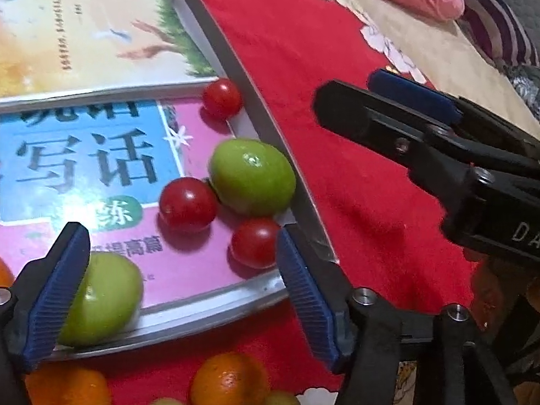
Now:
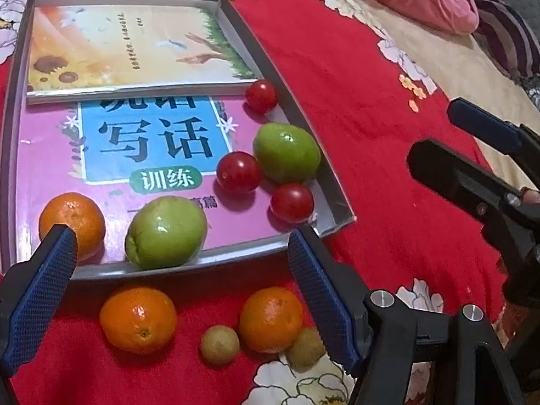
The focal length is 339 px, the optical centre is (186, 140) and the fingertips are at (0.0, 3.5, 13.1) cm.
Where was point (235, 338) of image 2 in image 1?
out of view
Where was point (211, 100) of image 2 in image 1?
[158, 105]
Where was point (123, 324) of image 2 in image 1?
out of view
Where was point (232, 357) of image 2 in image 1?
out of view
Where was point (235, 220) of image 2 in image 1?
[185, 265]
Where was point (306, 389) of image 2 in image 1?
out of view
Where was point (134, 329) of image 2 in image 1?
out of view
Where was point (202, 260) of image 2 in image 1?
[143, 321]
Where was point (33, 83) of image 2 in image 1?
out of view
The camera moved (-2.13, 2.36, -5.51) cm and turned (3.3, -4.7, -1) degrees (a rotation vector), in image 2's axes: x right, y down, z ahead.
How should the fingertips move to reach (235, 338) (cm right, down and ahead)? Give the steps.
Match in image 1: out of view, so can't triangulate
Estimated depth ≈ 16.9 cm
Right of the camera ≈ 2.8 cm
Down from the camera ≈ 11.3 cm
From the fingertips = (right, down, depth) - fingertips = (2.8, 11.3, 16.9) - (0.0, 3.5, 13.1) = (2.8, 7.8, 3.8) cm
Is that point where the fingertips would close? no
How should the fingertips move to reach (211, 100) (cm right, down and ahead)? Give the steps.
Match in image 1: (158, 105)
Lens distortion: small
Without the rotation = (158, 105) rotated by (-3.3, 4.7, 1) degrees = (186, 124)
Disparity in x = 186 - 211 = -25 px
Pixels from centre = 186 - 186 = 0 px
Depth = (focal length · move right - pixels from centre · move ahead) / disparity = (339 · (-2.13) - 0 · (-5.51)) / (-25) = (-722.07 - 0) / (-25) = -722.07 / (-25) = 28.9 cm
Right of the camera = (x - centre x) · depth / focal length = (211 - 186) · 28.9 / 339 = 2.1 cm
Down from the camera = (y - centre y) · depth / focal length = (100 - 140) · 28.9 / 339 = -3.4 cm
From the fingertips = (right, down, depth) - fingertips = (2.1, -3.4, 28.9) - (0.0, 3.5, 13.1) = (2.1, -6.9, 15.8) cm
Is that point where the fingertips would close? no
